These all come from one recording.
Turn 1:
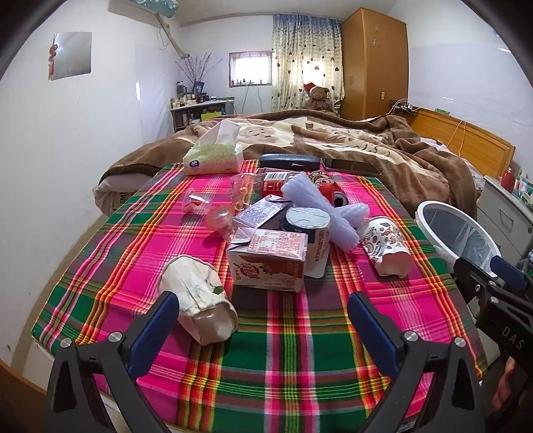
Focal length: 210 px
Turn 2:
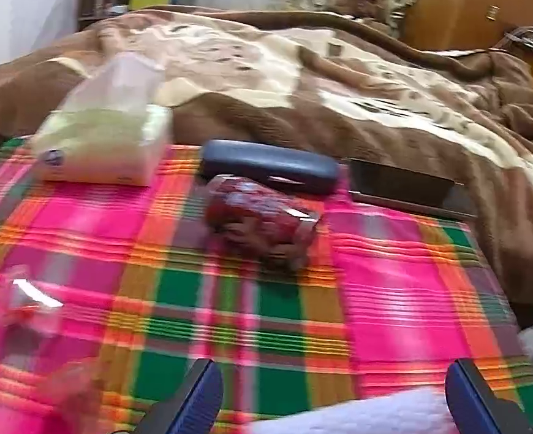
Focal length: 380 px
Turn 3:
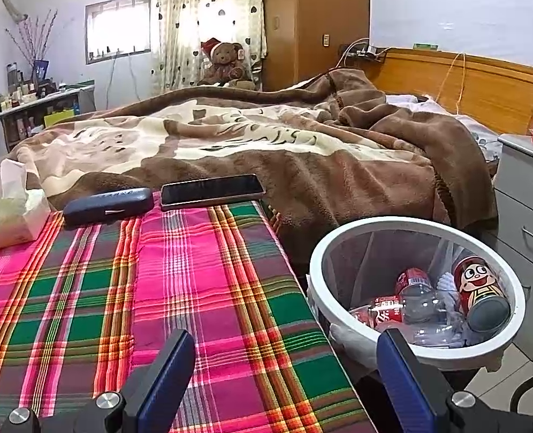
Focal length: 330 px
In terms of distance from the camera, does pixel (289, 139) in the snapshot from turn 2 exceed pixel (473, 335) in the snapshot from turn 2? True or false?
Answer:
True.
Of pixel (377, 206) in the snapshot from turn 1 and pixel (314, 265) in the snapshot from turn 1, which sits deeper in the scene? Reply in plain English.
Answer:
Between pixel (377, 206) in the snapshot from turn 1 and pixel (314, 265) in the snapshot from turn 1, the object deeper in the scene is pixel (377, 206) in the snapshot from turn 1.
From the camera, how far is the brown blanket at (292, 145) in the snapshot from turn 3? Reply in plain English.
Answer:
From the lens, the brown blanket at (292, 145) in the snapshot from turn 3 is about 83.3 cm away.
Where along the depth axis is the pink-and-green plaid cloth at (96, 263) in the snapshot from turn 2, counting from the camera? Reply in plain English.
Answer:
By my estimate, the pink-and-green plaid cloth at (96, 263) in the snapshot from turn 2 is 27.6 cm from the camera.
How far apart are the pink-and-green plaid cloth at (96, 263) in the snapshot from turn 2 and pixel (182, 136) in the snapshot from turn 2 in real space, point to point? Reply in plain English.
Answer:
The direct distance between the pink-and-green plaid cloth at (96, 263) in the snapshot from turn 2 and pixel (182, 136) in the snapshot from turn 2 works out to 31.2 cm.
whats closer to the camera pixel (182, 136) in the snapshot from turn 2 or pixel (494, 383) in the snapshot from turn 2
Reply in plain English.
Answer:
For pixel (182, 136) in the snapshot from turn 2 versus pixel (494, 383) in the snapshot from turn 2, closer to the camera is pixel (494, 383) in the snapshot from turn 2.
